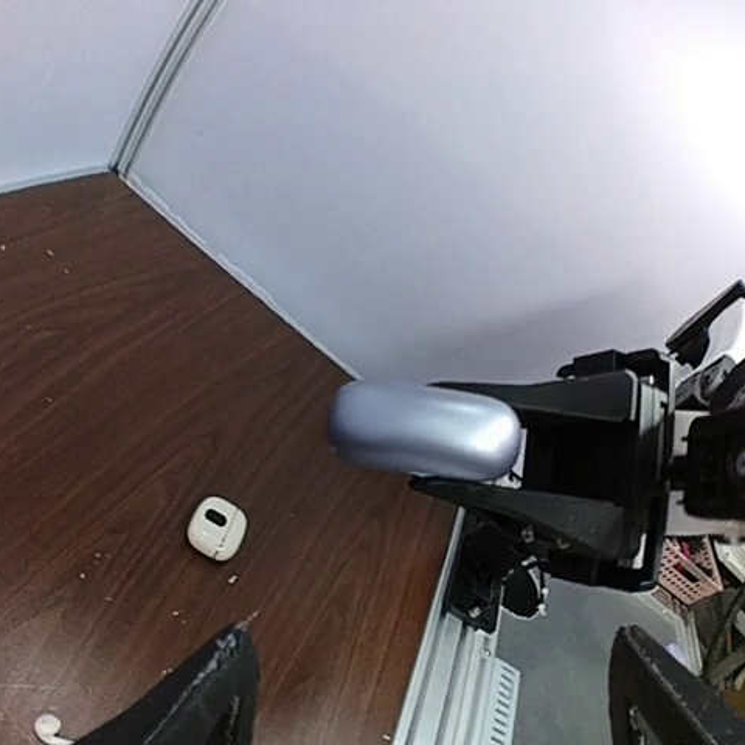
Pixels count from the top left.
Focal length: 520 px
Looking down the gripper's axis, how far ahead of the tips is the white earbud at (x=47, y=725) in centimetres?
4.5 cm
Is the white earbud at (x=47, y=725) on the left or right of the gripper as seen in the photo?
left
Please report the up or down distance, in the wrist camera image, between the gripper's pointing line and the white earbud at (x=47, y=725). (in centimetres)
down by 18.8 cm
